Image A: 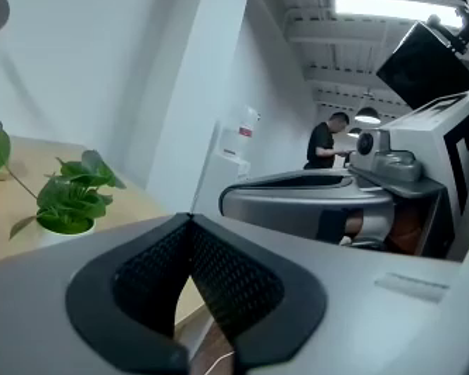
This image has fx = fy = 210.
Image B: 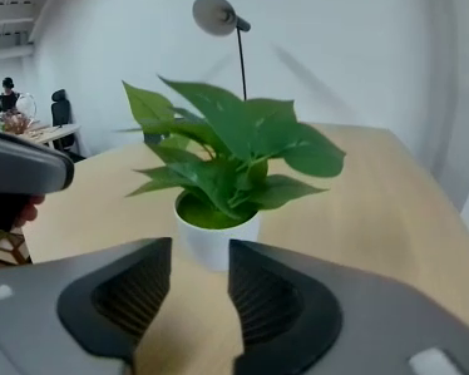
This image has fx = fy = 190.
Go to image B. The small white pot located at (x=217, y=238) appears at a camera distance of 182 mm.
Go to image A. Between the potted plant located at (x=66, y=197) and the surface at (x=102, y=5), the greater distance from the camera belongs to the surface at (x=102, y=5).
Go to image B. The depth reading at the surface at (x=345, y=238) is 242 mm.
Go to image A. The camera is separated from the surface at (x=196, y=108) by 1214 mm.
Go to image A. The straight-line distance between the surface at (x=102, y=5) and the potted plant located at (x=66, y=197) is 1036 mm.
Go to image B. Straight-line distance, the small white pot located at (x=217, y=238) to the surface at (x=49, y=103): 4145 mm.
